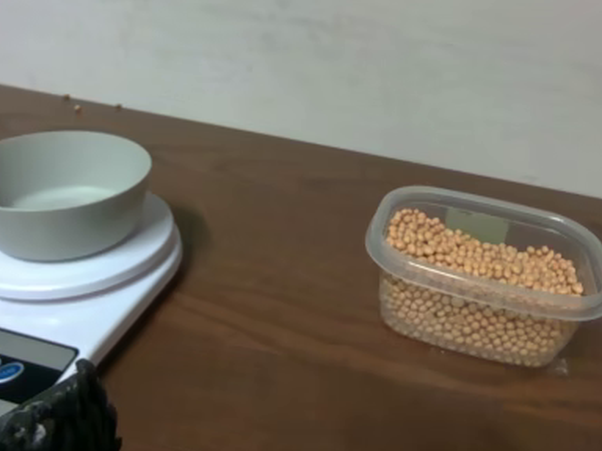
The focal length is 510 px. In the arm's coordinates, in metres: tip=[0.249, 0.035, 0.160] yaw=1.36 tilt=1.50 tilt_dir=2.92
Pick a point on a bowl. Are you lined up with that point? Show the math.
Bowl: at (50, 187)
Where the gripper would land, going straight down: below the image
Offset right in the image ≈ -0.214 m
Offset up in the image ≈ 0.279 m
Image right, in the arm's axes = (cos(yaw), sin(yaw)) = (cos(1.36), sin(1.36)) = (0.209, 0.978)
Image up, in the arm's axes = (-sin(yaw), cos(yaw)) = (-0.978, 0.209)
Move = offset right · image right + offset up · image up = -0.214 · (0.209, 0.978) + 0.279 · (-0.978, 0.209) = (-0.318, -0.151) m
New position = tip + move = (0.249, 0.035) + (-0.318, -0.151) = (-0.069, -0.116) m
Length of the move = √((-0.318)² + (-0.151)²) = 0.352 m
Lined up (within 0.02 m)? 0.352 ≥ 0.02, so no
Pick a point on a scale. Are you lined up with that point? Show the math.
Scale: at (8, 312)
Where the gripper would land, going straight down: below the image
Offset right in the image ≈ -0.190 m
Offset up in the image ≈ 0.172 m
Image right, in the arm's axes = (cos(yaw), sin(yaw)) = (cos(1.36), sin(1.36)) = (0.209, 0.978)
Image up, in the arm's axes = (-sin(yaw), cos(yaw)) = (-0.978, 0.209)
Move = offset right · image right + offset up · image up = -0.190 · (0.209, 0.978) + 0.172 · (-0.978, 0.209) = (-0.208, -0.150) m
New position = tip + move = (0.249, 0.035) + (-0.208, -0.150) = (0.041, -0.115) m
Length of the move = √((-0.208)² + (-0.150)²) = 0.256 m
Lined up (within 0.02 m)? 0.256 ≥ 0.02, so no
